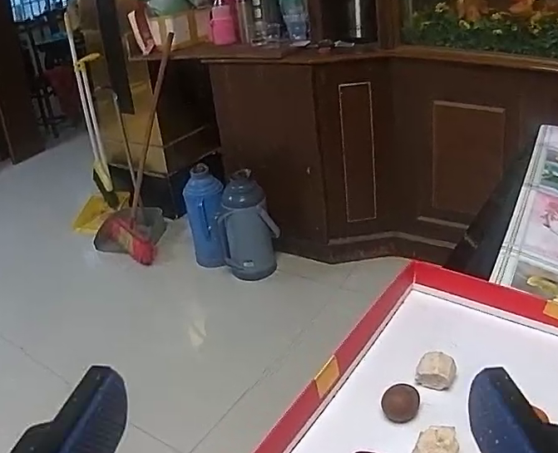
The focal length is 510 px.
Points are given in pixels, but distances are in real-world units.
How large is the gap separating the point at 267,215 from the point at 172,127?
0.62 m

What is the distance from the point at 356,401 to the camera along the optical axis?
1.048ft

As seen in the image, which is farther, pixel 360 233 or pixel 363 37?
pixel 360 233

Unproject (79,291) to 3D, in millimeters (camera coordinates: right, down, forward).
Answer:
(-772, 248, 1868)

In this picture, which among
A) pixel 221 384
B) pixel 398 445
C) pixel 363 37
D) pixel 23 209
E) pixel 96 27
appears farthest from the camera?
pixel 23 209

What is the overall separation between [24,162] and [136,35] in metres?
1.96

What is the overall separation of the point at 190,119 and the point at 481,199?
50.61 inches

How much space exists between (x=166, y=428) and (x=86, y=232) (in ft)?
4.19

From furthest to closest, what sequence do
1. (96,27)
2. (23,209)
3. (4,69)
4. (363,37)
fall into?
(4,69) → (23,209) → (96,27) → (363,37)

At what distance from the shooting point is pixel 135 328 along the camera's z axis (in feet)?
5.40

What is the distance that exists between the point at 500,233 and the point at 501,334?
0.529 ft

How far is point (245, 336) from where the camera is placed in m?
1.56

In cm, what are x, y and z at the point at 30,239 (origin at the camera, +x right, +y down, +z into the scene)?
(-121.7, 6.1, 230.3)

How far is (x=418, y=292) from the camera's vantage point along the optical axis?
40.9 centimetres

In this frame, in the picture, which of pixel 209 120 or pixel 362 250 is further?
pixel 209 120

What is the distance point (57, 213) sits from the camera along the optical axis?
2.52 metres

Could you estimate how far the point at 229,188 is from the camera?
1.71 meters

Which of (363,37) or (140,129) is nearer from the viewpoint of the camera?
(363,37)

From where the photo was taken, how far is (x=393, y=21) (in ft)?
4.80

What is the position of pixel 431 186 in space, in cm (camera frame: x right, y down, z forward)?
(50.1, -13.3, 164.1)

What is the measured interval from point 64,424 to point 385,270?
5.668 feet

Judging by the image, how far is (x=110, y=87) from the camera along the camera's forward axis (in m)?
2.12

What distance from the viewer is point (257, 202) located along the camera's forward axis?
1.71m
